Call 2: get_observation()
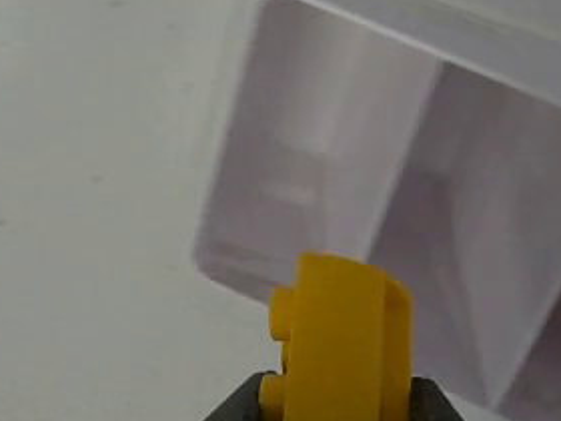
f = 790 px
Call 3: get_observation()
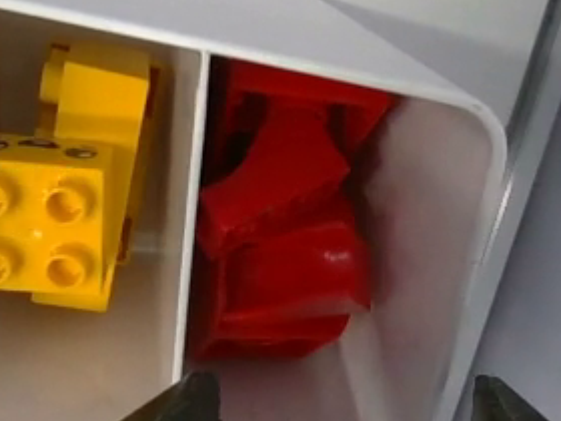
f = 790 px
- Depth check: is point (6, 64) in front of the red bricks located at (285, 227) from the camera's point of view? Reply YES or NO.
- NO
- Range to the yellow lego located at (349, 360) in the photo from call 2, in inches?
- Estimated at 4.9 inches.
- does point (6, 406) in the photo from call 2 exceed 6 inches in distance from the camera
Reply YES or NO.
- YES
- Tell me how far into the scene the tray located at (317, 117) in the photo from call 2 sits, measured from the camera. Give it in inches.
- It's 12.0 inches away.
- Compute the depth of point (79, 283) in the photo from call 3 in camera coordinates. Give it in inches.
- The depth is 7.3 inches.
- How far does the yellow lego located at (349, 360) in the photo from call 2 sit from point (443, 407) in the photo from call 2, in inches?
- I get 0.7 inches.
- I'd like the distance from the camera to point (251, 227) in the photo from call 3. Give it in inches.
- That's 6.5 inches.
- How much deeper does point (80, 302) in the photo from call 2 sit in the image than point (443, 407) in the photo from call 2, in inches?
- Something like 8.8 inches.
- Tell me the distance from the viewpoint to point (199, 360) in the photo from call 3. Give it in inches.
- The camera is 7.8 inches from point (199, 360) in the photo from call 3.
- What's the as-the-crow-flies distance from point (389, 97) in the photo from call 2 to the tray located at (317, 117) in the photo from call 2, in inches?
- Close to 3.1 inches.
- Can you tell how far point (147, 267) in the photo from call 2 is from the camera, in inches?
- 13.2 inches or so.
